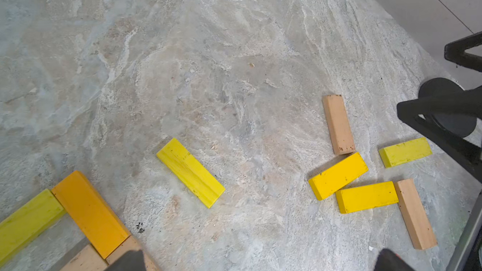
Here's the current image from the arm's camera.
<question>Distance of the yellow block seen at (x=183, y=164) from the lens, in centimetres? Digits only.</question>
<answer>29.0</answer>
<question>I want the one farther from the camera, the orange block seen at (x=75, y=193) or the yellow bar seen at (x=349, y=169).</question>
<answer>yellow bar</answer>
